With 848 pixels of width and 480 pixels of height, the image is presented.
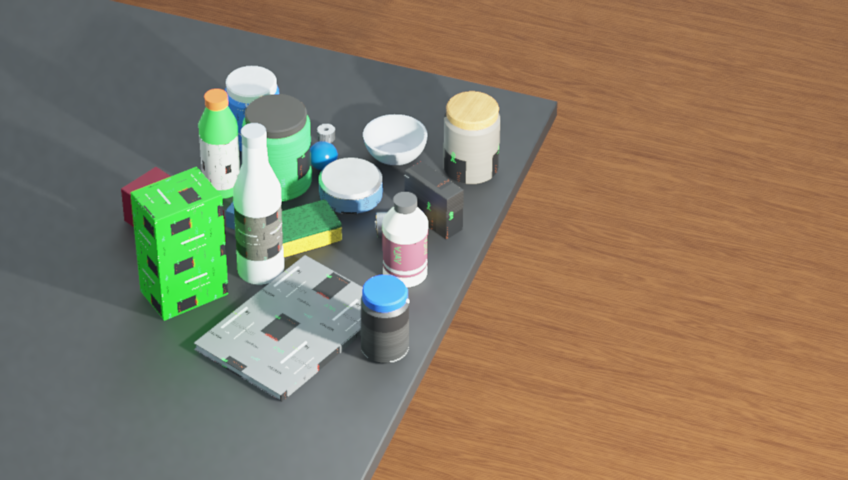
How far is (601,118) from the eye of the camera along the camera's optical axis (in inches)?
167.80

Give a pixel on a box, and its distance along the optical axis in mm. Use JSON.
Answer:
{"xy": [436, 199], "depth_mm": 3041}

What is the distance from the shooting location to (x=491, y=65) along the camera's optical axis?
4.380 metres

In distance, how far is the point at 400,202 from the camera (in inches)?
115.53

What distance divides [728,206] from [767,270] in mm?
174

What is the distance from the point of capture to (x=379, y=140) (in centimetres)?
320.9

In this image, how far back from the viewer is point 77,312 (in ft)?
9.707

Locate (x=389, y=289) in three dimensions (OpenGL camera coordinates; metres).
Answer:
(-0.042, -0.061, -2.845)

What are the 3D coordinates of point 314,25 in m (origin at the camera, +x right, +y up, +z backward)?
(-0.211, 0.414, -4.470)

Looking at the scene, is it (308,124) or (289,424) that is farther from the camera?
(308,124)

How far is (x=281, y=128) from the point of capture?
3046 mm

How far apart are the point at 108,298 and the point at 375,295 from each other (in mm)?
375

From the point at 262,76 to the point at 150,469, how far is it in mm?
650

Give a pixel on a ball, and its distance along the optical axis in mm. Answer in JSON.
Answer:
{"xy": [322, 154], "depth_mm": 3147}

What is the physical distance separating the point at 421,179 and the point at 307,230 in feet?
0.540

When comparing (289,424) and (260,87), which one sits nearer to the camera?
(289,424)

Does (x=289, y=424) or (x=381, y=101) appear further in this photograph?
(x=381, y=101)

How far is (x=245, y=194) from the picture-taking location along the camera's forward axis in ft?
9.541

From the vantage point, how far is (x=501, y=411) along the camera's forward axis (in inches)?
145.58
